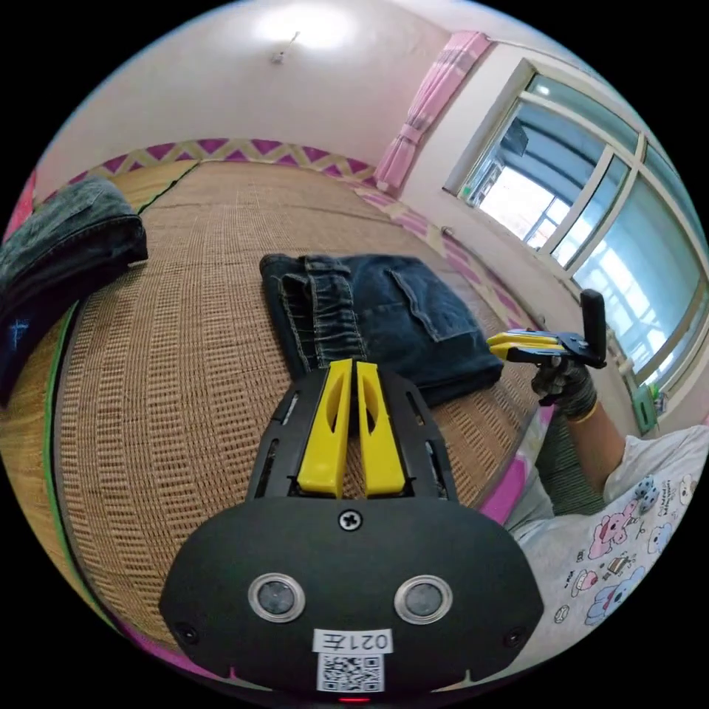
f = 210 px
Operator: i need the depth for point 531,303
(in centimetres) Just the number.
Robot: 99.9
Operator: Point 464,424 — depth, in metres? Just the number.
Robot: 0.285
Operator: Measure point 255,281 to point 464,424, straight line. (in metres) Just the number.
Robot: 0.393
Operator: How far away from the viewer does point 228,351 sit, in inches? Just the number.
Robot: 8.4
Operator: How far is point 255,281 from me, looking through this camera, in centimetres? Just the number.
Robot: 29.3
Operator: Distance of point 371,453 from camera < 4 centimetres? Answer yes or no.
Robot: No
